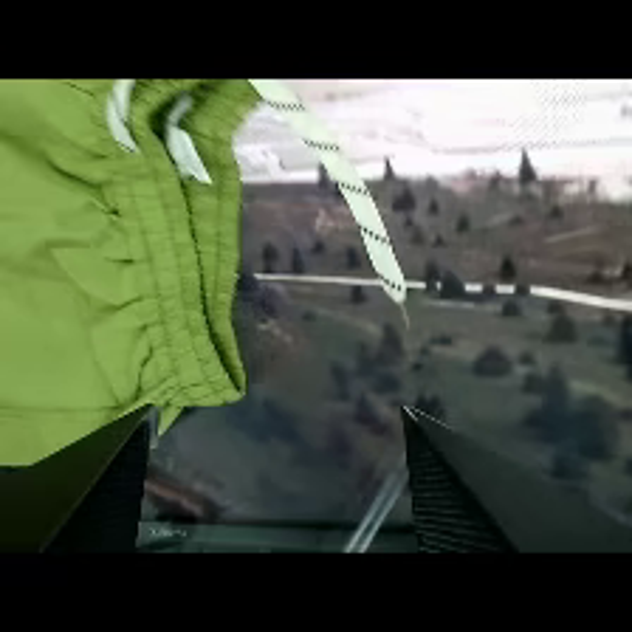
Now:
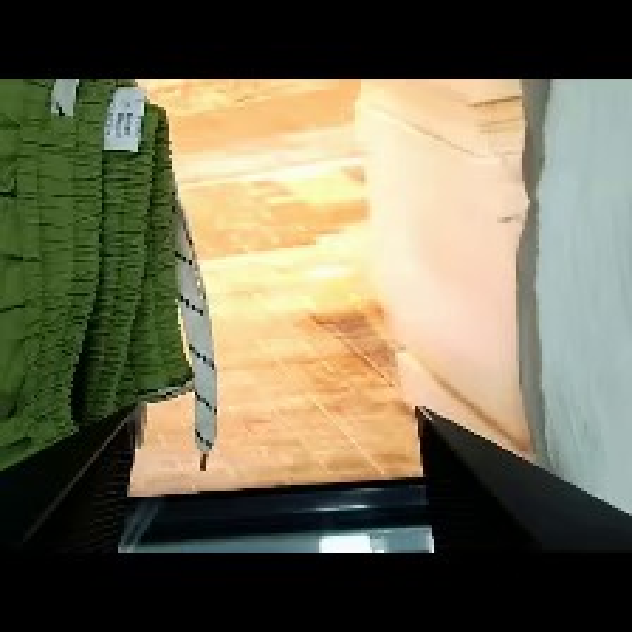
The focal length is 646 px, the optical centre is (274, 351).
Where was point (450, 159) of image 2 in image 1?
out of view
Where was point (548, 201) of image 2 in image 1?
out of view
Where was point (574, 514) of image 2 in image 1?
on the gripper
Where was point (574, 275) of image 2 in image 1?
out of view
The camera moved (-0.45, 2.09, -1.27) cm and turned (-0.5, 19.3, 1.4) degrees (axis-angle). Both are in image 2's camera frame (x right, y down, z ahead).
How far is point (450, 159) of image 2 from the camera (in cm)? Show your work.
Match in image 1: out of view, so can't triangulate
Estimated depth: about 27.7 cm
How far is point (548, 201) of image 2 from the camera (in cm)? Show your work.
Match in image 1: out of view, so can't triangulate
Estimated depth: about 27.3 cm
